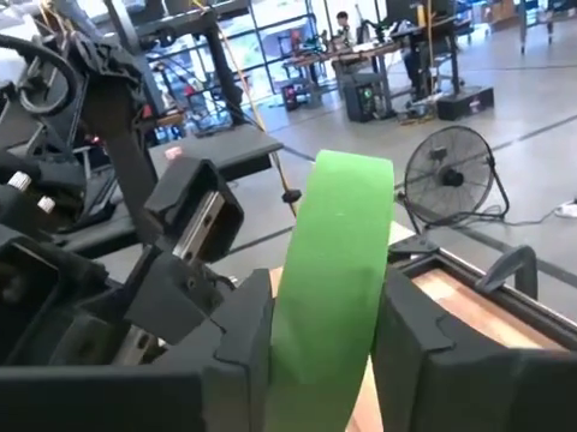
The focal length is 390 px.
Query: In the actual world, point [418, 353] is how far from point [442, 231]?
(1) 52.1 in (2) 96.1 in (3) 28.3 in
Result: (2) 96.1 in
Query: Is it more than 3.5 in from the camera to point [13, 259]?
(1) Yes (2) No
Result: (1) Yes
Query: Relative to the camera, is point [530, 123] nearer than point [442, 231]?
(1) No (2) Yes
Result: (1) No
Query: What's the extra depth of point [408, 85] beyond point [177, 330]?
(1) 521.6 in (2) 319.0 in (3) 119.3 in (4) 195.1 in
Result: (4) 195.1 in
Query: I'm trying to tell which is farther from the camera, point [418, 353] or point [201, 186].
(1) point [201, 186] (2) point [418, 353]
Result: (1) point [201, 186]
Query: Can you estimate how far point [408, 85] is from point [201, 186]?
(1) 345.0 in (2) 213.8 in
Result: (2) 213.8 in
